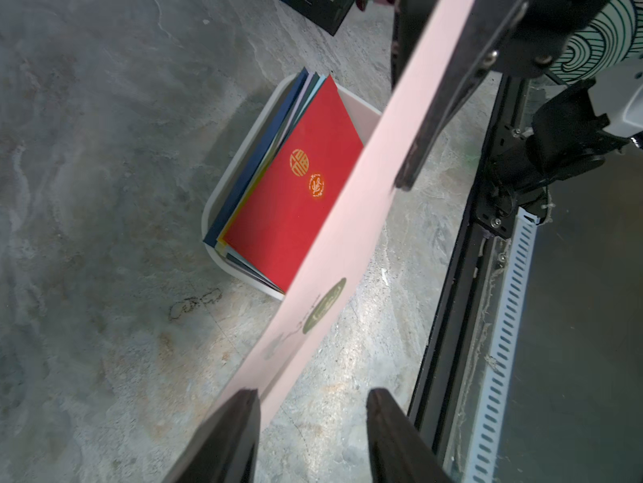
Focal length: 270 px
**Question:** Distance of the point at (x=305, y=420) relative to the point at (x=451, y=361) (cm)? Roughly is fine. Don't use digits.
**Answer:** Twenty centimetres

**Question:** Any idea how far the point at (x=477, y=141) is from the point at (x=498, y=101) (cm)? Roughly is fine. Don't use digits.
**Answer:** Eleven centimetres

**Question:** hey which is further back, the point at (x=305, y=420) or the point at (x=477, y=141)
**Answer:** The point at (x=477, y=141)

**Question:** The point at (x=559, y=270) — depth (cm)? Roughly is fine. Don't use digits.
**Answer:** Forty-four centimetres

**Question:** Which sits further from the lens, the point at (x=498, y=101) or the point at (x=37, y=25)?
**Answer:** The point at (x=498, y=101)

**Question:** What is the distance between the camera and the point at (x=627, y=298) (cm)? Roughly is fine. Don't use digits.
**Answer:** Forty-eight centimetres

